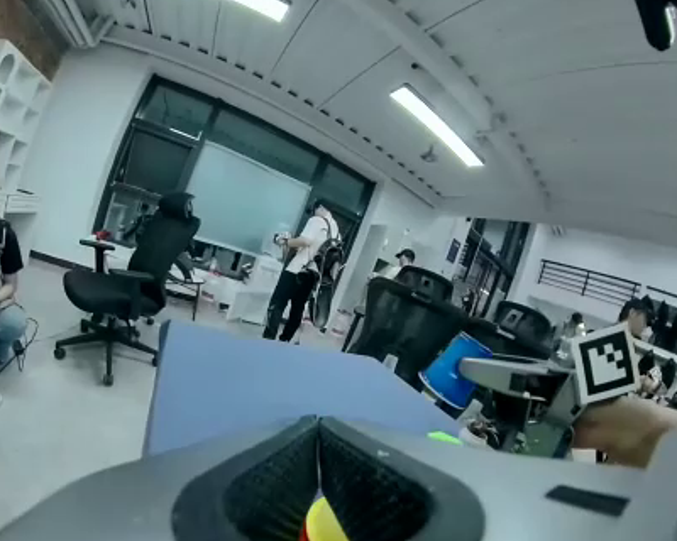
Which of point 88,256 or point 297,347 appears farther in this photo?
point 88,256

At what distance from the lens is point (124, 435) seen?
791 millimetres

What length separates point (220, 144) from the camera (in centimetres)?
303.1

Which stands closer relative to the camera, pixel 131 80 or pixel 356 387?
pixel 356 387

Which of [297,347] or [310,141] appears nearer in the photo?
[297,347]

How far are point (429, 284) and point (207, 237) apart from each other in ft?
9.822

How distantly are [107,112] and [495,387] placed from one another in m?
3.759

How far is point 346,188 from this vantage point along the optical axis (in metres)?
4.028

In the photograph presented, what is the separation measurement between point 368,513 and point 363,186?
4.364 metres

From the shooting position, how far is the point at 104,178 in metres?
2.203

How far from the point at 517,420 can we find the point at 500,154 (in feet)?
10.294

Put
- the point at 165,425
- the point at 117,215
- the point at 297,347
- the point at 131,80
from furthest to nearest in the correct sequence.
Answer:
the point at 117,215 > the point at 131,80 > the point at 297,347 > the point at 165,425

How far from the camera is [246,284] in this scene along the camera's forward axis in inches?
124.05

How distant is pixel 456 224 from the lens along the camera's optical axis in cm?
468.9

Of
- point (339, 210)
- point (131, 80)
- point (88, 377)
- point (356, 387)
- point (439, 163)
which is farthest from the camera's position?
point (339, 210)

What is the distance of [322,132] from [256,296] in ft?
7.567

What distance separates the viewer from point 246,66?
2.485m

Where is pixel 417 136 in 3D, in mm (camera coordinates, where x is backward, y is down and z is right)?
(-2963, -1667, 989)

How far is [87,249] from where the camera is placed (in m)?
2.160

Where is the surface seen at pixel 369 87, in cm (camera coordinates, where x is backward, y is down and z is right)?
(-237.6, -191.0, 35.5)

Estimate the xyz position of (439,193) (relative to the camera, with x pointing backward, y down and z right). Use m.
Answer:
(-4.352, -1.366, 1.783)

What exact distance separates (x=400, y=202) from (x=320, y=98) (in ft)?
6.499

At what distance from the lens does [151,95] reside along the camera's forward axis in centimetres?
244.5
